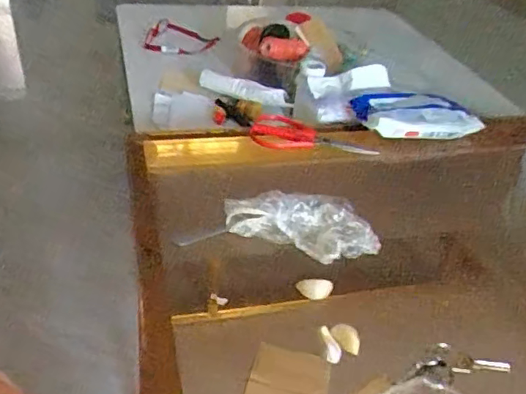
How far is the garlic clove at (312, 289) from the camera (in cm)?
47.5
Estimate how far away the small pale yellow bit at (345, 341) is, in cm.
43.8
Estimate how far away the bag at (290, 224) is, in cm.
53.3
